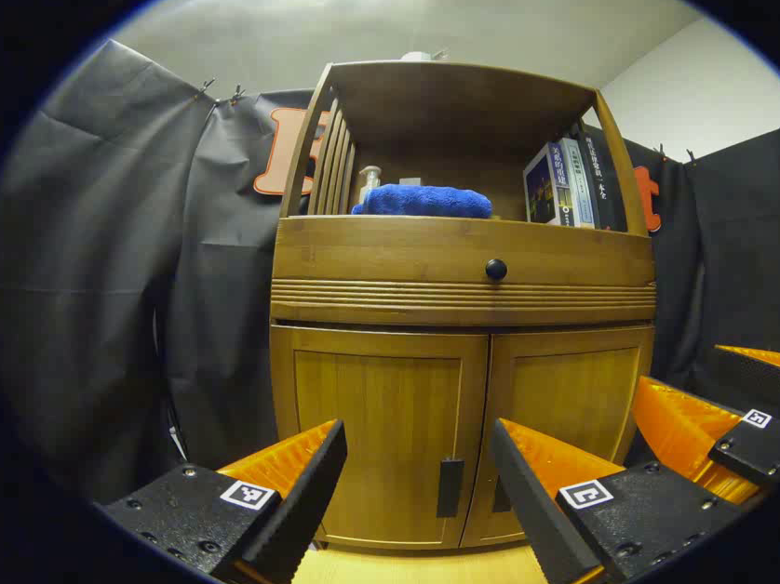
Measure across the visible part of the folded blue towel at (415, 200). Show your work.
Physical span ≈ 16.8 cm
Edge pixels: (365, 199), (490, 203)
Span in the image = √((490 - 365)² + (203 - 199)²) = 125 px
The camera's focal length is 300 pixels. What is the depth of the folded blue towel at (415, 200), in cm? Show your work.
Depth = focal length · physical span / span in the image = 300 · 16.8 / 125 = 40.3 cm
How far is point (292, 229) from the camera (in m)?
0.339
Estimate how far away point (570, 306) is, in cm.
33.7
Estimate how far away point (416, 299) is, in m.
0.332
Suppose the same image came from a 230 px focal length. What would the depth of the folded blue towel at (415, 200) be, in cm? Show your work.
Depth = focal length · physical span / span in the image = 230 · 16.8 / 125 = 30.9 cm
